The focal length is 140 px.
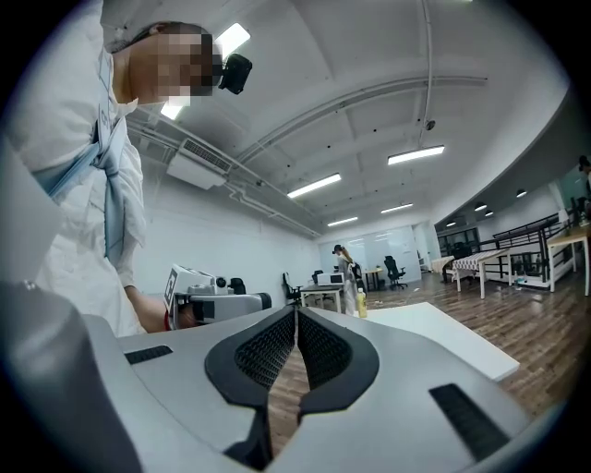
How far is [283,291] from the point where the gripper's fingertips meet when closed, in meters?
4.061

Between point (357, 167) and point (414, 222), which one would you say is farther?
point (414, 222)

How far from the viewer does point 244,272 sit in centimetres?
286.8

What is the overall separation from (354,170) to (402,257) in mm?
3910

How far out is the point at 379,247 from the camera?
519.1 cm

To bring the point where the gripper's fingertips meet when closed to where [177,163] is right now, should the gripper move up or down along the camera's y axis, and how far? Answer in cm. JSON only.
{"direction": "up", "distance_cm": 113.8}

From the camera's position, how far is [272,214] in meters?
3.452

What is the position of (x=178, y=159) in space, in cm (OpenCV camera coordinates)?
(-164.6, -110.8, 144.4)

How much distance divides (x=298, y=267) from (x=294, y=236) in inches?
42.93

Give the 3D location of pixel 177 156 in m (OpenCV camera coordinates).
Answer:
(-1.629, -1.126, 1.400)

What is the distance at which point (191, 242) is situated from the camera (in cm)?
202.5

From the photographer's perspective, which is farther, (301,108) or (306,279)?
(306,279)

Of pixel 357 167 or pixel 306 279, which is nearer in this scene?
pixel 357 167

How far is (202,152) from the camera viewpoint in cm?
158.5

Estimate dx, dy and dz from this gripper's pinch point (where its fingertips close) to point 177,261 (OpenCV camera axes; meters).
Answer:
(-1.833, 0.310, 1.655)

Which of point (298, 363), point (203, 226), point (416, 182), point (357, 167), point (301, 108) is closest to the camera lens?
point (298, 363)

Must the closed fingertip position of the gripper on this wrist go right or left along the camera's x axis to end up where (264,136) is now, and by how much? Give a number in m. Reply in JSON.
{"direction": "left", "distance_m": 0.514}

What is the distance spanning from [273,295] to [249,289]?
841mm

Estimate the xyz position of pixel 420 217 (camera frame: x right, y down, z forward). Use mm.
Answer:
(5083, -858, 4553)

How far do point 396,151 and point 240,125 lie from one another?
3366mm

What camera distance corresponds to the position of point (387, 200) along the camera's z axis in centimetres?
505.9

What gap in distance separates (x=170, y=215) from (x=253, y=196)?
195.1 centimetres

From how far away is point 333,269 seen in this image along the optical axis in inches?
230.02

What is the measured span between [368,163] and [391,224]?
316.3cm

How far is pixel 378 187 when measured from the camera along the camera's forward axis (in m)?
4.283

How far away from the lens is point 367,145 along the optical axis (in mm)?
2319

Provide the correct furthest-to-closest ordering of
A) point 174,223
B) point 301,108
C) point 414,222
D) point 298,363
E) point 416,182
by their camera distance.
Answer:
point 414,222
point 416,182
point 174,223
point 301,108
point 298,363
